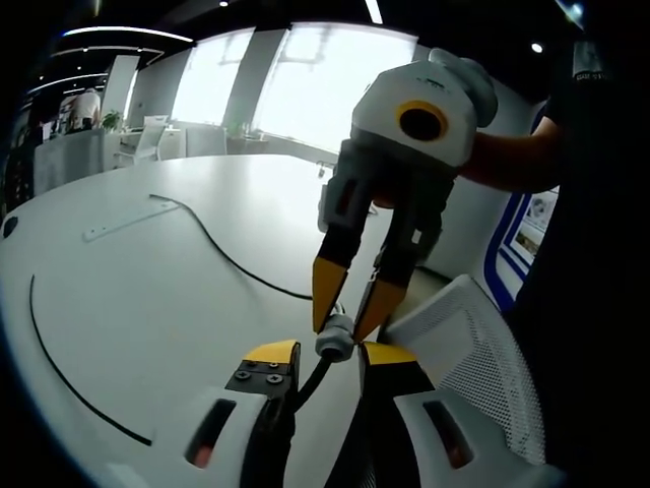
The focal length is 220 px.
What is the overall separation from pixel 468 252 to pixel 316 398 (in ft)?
8.143

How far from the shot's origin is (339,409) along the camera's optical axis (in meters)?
0.201

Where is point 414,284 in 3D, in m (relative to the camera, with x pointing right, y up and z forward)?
(0.914, -0.401, 2.123)

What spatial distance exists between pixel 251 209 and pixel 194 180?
1.129ft

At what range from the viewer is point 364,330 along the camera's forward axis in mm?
130

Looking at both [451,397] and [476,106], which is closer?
[451,397]

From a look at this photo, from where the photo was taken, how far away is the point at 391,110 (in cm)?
9.3

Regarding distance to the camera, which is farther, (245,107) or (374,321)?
(245,107)

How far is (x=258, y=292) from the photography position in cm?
33.4

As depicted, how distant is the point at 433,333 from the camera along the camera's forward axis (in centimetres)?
27.1

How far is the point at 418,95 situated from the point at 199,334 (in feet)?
1.048

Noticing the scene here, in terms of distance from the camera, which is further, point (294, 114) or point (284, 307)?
point (294, 114)

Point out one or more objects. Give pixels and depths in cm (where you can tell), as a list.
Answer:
- gland (335, 337): 11.8 cm
- cable (313, 379)

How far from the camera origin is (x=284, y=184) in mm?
975

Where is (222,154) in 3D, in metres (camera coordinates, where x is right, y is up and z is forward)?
(-0.988, 0.862, 1.704)

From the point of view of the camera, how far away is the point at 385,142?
11.8 centimetres

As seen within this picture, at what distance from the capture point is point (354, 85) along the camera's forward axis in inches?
81.14

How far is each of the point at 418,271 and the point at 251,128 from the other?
3.026 metres
